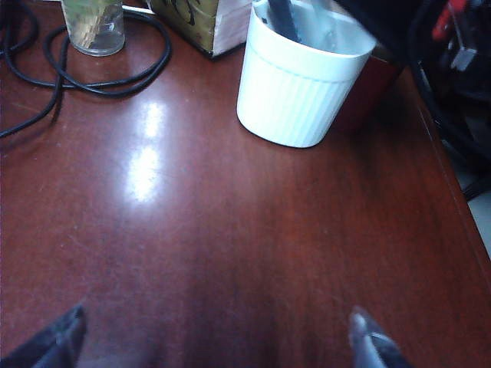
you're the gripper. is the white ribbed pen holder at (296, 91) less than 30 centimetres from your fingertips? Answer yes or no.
Yes.

